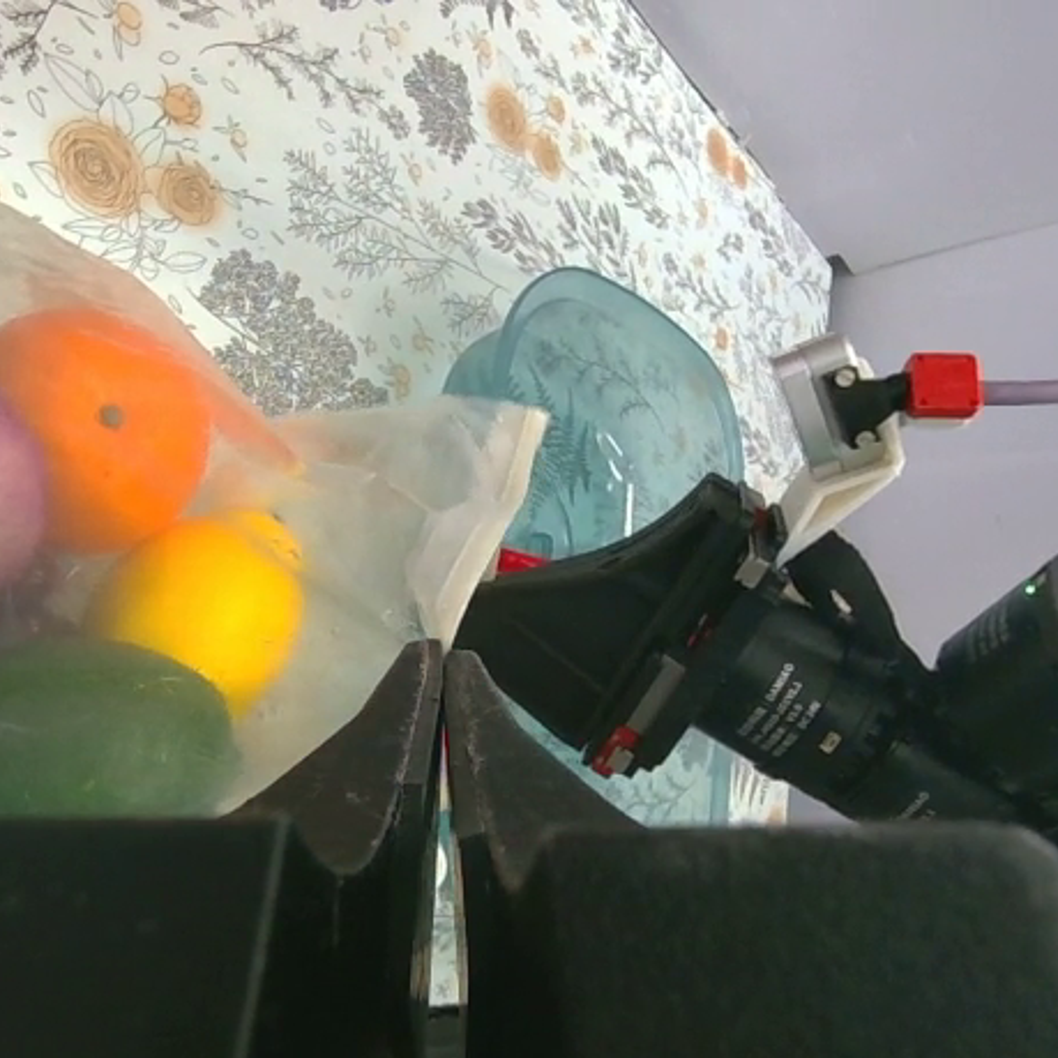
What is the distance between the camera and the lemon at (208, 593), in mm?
263 mm.

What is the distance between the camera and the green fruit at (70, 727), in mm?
227 mm.

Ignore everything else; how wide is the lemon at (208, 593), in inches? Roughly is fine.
2 in.

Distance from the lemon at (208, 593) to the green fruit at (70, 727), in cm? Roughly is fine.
5 cm.

